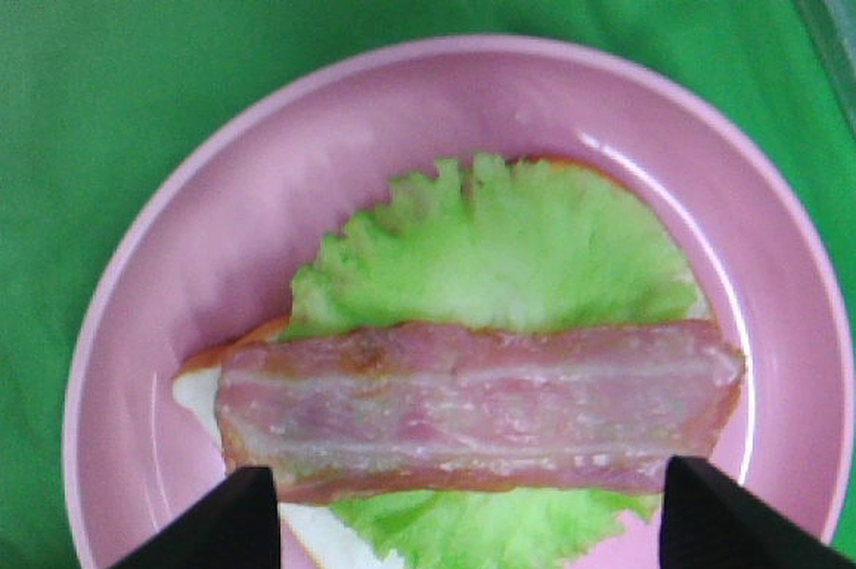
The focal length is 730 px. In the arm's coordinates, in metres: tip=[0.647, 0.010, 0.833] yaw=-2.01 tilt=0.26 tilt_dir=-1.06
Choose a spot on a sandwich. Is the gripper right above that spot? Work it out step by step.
Sandwich: pixel (484, 376)
Going straight down, the gripper lands at: (421, 405)
Offset right in the image: about 0.016 m
Offset up in the image: about 0.008 m
Image right, in the arm's axes = (cos(yaw), sin(yaw)) = (cos(-2.01), sin(-2.01)) = (-0.425, -0.905)
Image up, in the arm's axes = (-sin(yaw), cos(yaw)) = (0.905, -0.425)
Move = offset right * image right + offset up * image up = 0.016 * (-0.425, -0.905) + 0.008 * (0.905, -0.425) = (0.000, -0.018) m
New position = tip + move = (0.647, 0.010) + (0.000, -0.018) = (0.647, -0.008) m
Length of the move = sqrt(0.000^2 + (-0.018)^2) = 0.018 m
Lined up (within 0.02 m)? 0.018 < 0.02, so yes
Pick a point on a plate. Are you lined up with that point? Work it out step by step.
Plate: pixel (205, 261)
Going straight down, the gripper lands at: (421, 405)
Offset right in the image: about -0.054 m
Offset up in the image: about 0.034 m
Image right, in the arm's axes = (cos(yaw), sin(yaw)) = (cos(-2.01), sin(-2.01)) = (-0.425, -0.905)
Image up, in the arm's axes = (-sin(yaw), cos(yaw)) = (0.905, -0.425)
Move = offset right * image right + offset up * image up = -0.054 * (-0.425, -0.905) + 0.034 * (0.905, -0.425) = (0.054, 0.034) m
New position = tip + move = (0.647, 0.010) + (0.054, 0.034) = (0.701, 0.044) m
Length of the move = sqrt(0.054^2 + 0.034^2) = 0.064 m
Lined up (within 0.02 m)? 0.064 >= 0.02, so no
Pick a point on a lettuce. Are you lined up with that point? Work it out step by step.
Lettuce: pixel (530, 243)
Going straight down, the gripper lands at: (421, 405)
Offset right in the image: about 0.029 m
Offset up in the image: about 0.041 m
Image right, in the arm's axes = (cos(yaw), sin(yaw)) = (cos(-2.01), sin(-2.01)) = (-0.425, -0.905)
Image up, in the arm's axes = (-sin(yaw), cos(yaw)) = (0.905, -0.425)
Move = offset right * image right + offset up * image up = 0.029 * (-0.425, -0.905) + 0.041 * (0.905, -0.425) = (0.025, -0.044) m
New position = tip + move = (0.647, 0.010) + (0.025, -0.044) = (0.672, -0.034) m
Length of the move = sqrt(0.025^2 + (-0.044)^2) = 0.051 m
Lined up (within 0.02 m)? 0.051 >= 0.02, so no
